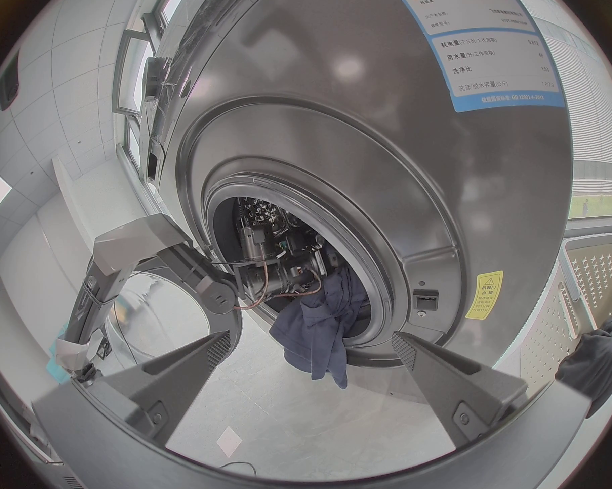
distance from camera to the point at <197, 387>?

About 0.06m from the camera.

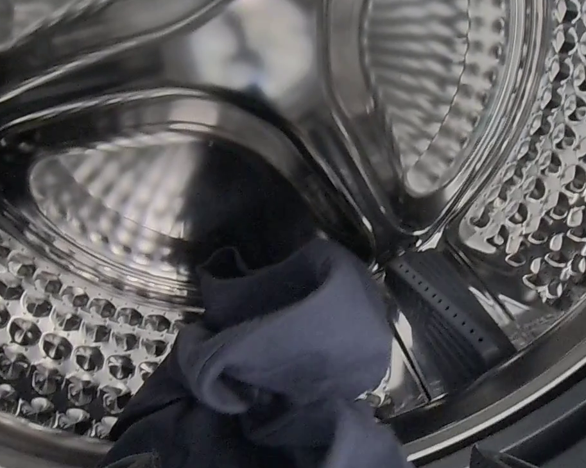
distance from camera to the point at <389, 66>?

About 0.24m from the camera.

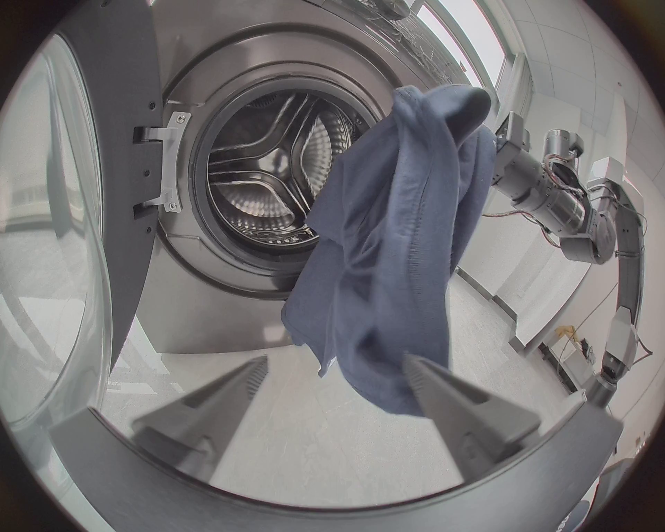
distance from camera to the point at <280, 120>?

About 0.39m from the camera.

